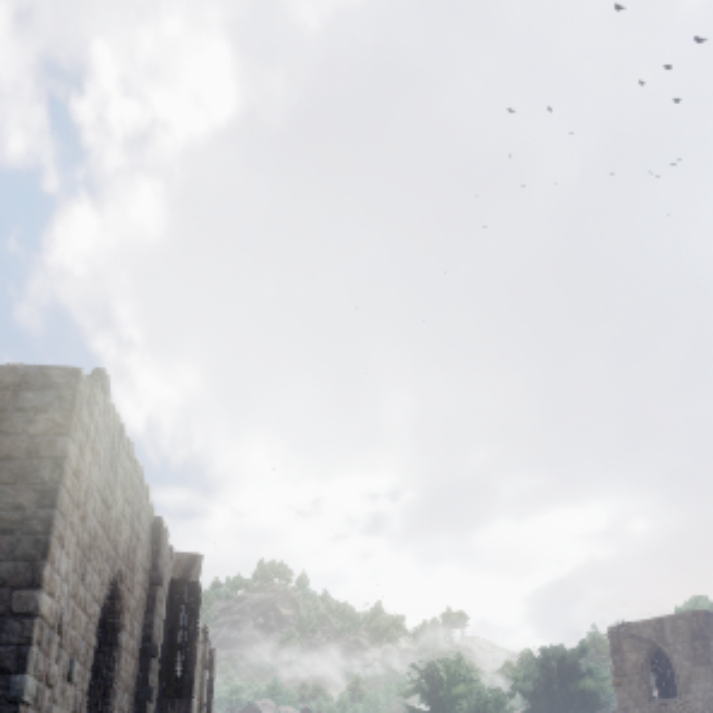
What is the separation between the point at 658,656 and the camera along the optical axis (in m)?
43.9

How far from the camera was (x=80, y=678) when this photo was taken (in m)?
12.7

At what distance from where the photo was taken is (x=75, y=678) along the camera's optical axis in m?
12.1

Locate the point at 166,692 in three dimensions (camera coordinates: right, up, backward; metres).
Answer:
(-1.50, -2.66, -5.66)

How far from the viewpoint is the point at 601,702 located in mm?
69142

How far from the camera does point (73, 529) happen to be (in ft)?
35.5

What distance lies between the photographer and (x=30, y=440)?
34.2 ft

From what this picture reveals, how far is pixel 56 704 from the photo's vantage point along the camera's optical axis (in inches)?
442

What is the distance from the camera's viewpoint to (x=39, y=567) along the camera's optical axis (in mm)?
9528

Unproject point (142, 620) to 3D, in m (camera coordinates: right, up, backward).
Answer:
(-5.36, -6.67, -18.20)

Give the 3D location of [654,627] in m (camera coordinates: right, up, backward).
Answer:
(16.12, -15.01, -40.62)

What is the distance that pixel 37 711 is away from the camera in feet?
30.6

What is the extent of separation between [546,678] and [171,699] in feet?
246
